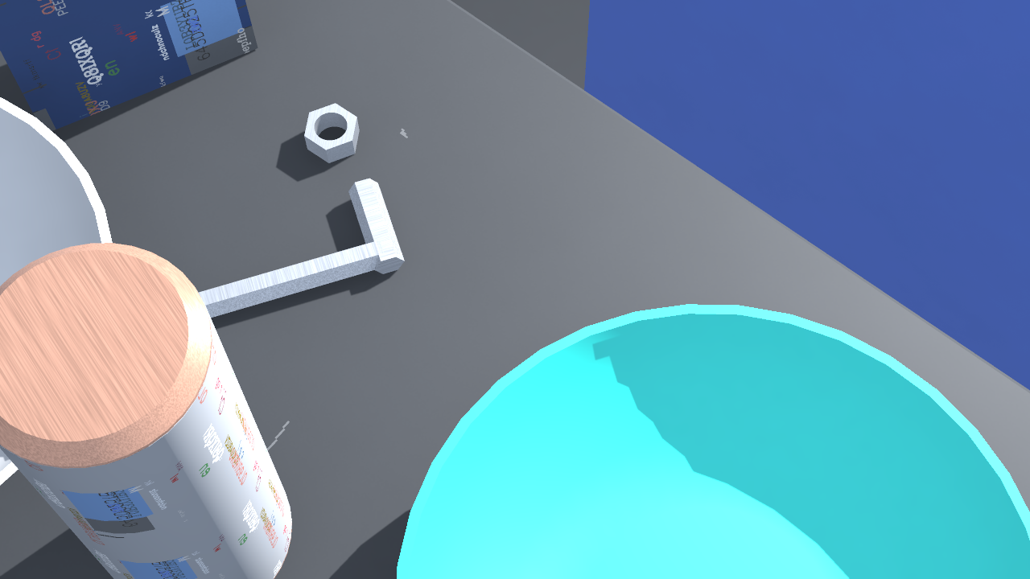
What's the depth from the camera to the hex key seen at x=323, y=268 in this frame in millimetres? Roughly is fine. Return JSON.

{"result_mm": 466}

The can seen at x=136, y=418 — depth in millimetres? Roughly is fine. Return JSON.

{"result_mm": 308}

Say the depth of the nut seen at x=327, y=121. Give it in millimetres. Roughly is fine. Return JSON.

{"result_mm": 497}

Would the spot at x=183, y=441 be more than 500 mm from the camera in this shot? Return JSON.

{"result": false}

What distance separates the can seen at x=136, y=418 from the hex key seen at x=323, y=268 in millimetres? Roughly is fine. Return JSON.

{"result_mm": 162}

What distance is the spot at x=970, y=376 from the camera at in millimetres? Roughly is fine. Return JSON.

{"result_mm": 458}

